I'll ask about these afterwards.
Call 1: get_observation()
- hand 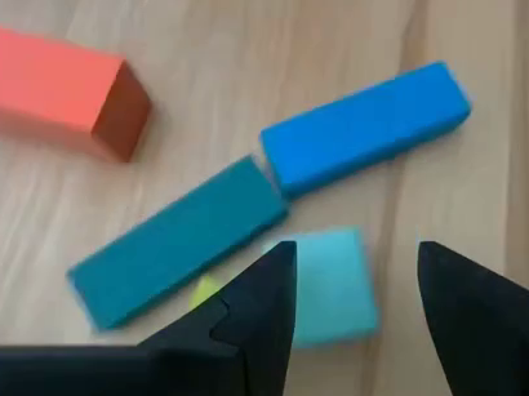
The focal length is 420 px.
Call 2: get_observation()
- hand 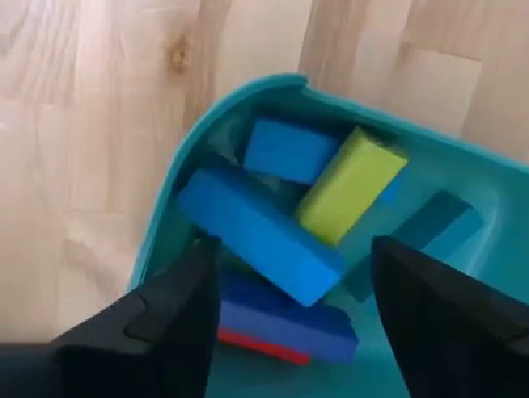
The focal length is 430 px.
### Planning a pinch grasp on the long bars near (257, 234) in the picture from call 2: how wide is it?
Approx. 2.7 cm

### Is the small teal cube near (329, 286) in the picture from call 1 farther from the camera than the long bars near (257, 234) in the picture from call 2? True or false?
False

